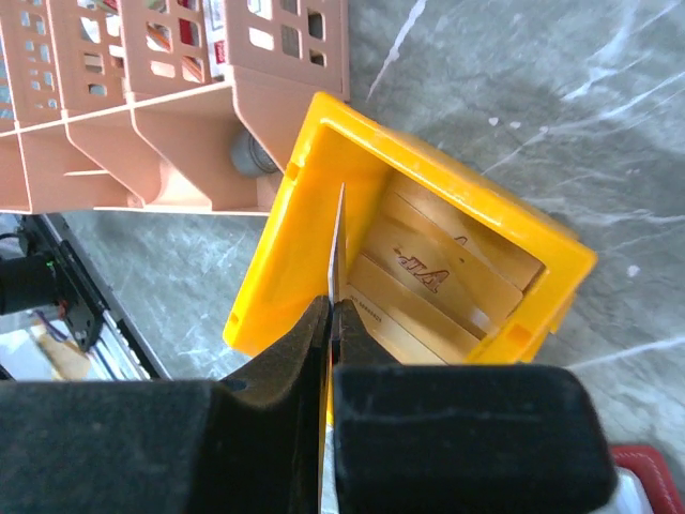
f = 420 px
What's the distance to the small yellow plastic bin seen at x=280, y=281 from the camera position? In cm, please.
21.9 cm

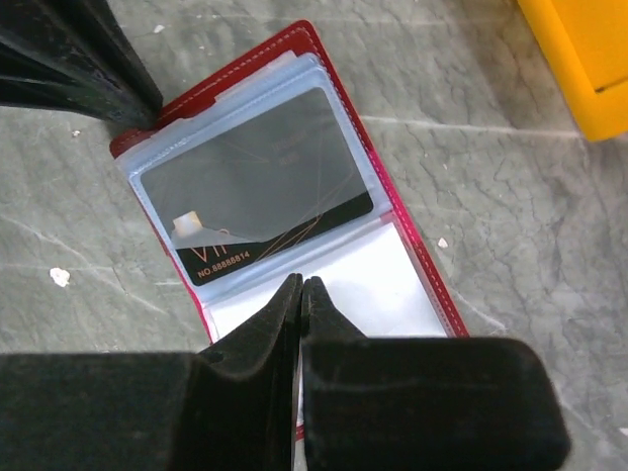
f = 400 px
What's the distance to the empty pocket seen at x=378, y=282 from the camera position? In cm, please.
16.6 cm

